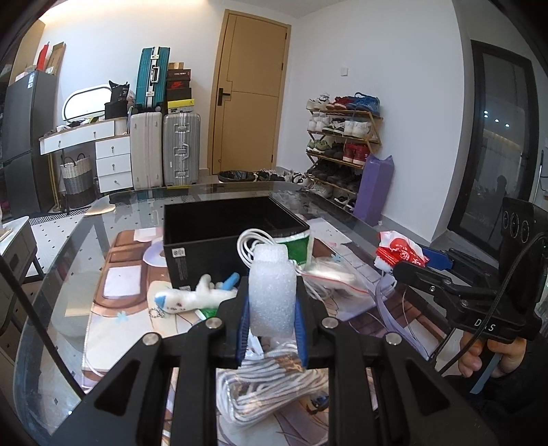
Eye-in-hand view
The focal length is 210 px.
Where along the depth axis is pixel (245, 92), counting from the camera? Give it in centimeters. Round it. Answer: 212 centimeters.
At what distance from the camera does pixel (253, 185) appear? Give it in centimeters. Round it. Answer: 67 centimeters.
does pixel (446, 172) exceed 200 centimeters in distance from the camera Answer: Nope.
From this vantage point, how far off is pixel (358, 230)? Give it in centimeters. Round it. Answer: 45 centimeters.
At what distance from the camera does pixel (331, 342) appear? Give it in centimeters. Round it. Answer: 7 centimeters.
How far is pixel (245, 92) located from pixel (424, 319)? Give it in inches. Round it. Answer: 104 inches.
